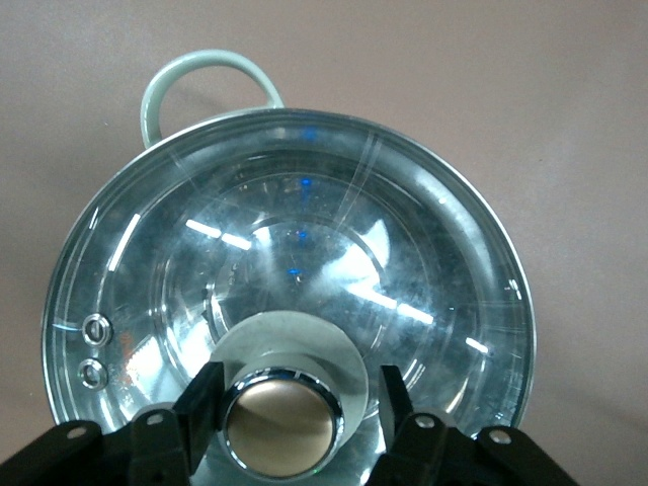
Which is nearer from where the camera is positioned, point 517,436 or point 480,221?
point 517,436

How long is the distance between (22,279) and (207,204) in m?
0.220

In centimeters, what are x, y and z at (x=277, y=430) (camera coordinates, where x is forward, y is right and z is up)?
(13.5, -1.7, -6.3)

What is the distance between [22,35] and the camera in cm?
29.2

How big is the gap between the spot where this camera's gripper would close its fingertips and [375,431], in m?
0.047

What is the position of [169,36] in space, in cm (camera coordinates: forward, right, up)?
(29.5, -11.9, 15.9)

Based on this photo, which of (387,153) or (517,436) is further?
(387,153)

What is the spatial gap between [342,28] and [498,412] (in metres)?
0.280

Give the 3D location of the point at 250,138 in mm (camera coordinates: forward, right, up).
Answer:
(182, -35, 51)

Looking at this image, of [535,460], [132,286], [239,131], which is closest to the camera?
[535,460]

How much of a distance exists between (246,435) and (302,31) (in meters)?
0.281

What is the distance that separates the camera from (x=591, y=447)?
1.154 feet

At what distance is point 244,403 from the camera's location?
133 mm

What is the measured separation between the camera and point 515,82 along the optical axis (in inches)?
12.11

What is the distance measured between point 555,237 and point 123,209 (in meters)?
0.320

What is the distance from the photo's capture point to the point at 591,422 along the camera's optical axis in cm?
34.9

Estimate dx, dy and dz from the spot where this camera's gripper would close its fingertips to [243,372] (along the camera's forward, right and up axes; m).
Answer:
(-0.025, -0.019, 0.018)

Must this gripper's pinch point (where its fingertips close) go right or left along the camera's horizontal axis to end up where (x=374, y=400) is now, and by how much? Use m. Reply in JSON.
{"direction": "right", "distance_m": 0.032}

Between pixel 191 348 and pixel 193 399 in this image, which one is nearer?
pixel 193 399

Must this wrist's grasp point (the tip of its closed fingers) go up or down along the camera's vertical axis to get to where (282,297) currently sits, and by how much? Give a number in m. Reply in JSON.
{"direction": "up", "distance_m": 0.032}

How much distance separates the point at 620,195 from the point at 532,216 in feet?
0.248

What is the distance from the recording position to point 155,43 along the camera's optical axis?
11.62 inches

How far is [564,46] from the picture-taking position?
30.5 centimetres

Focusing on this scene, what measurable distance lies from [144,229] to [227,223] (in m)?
0.043

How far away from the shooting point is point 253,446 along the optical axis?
0.444ft

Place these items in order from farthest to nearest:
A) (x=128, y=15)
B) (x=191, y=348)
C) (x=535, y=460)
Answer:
(x=128, y=15) → (x=191, y=348) → (x=535, y=460)

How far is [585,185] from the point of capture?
321mm
